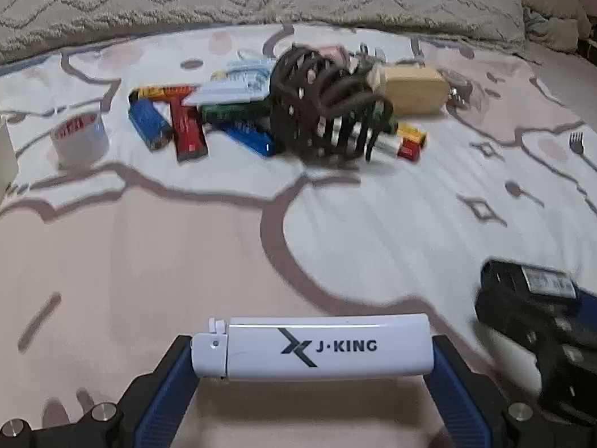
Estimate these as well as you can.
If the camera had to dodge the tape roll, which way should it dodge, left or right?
right
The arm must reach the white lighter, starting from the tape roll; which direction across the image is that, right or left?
right
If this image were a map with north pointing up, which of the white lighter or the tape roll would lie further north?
the tape roll
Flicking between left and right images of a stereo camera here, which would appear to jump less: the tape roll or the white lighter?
the tape roll
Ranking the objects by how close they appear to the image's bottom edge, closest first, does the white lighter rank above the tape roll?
yes
